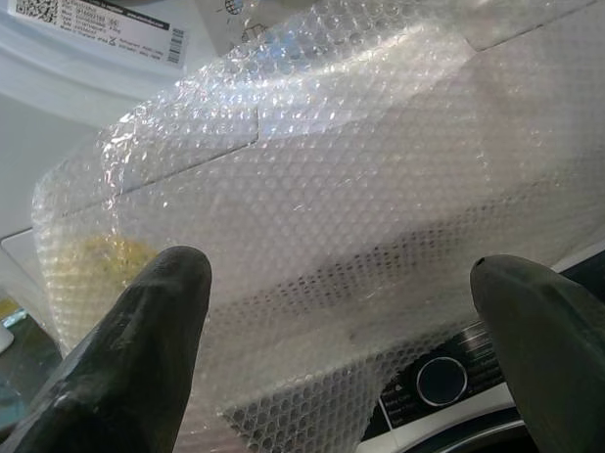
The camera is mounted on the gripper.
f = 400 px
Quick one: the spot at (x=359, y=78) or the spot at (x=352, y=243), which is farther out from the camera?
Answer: The spot at (x=352, y=243)
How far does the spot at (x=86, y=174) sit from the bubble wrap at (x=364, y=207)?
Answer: 16.4 centimetres
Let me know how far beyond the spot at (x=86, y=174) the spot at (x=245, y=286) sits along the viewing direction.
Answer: 4.6 centimetres
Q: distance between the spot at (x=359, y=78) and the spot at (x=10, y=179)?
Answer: 20.6 centimetres
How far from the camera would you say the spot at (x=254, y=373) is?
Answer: 29.1 centimetres
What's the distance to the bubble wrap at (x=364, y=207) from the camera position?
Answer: 24.9 centimetres
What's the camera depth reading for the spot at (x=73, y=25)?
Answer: 21.7 centimetres
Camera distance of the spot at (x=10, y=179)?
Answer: 22.0 centimetres
